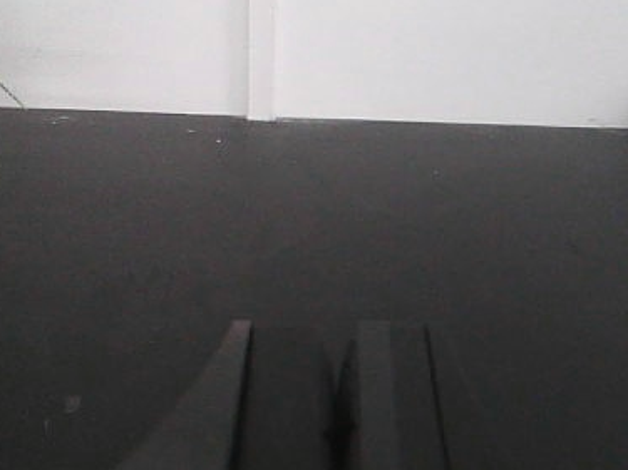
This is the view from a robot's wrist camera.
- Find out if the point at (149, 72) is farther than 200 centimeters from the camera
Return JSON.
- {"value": false}
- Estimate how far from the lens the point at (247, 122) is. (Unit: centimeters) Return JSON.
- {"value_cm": 82.0}
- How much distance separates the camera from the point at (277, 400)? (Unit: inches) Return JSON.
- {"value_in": 4.0}
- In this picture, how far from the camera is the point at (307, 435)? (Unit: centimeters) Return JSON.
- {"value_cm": 9.6}
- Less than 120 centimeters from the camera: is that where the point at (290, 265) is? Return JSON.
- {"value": true}
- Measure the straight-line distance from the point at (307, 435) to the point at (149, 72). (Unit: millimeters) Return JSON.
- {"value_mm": 760}
